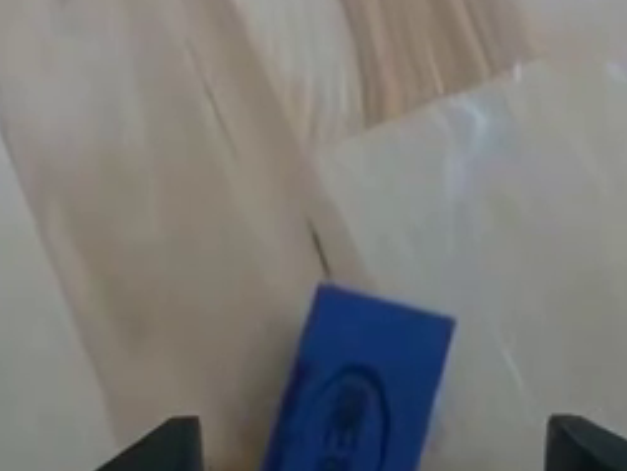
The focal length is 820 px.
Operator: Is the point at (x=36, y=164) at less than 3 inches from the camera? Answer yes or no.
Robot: No
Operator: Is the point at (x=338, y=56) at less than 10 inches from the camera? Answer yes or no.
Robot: Yes
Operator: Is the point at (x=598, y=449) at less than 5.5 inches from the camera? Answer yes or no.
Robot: Yes
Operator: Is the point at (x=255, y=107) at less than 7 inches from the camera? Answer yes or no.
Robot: Yes
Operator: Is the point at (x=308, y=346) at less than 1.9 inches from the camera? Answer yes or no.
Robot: No
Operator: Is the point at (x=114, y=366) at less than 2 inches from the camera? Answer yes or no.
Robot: No
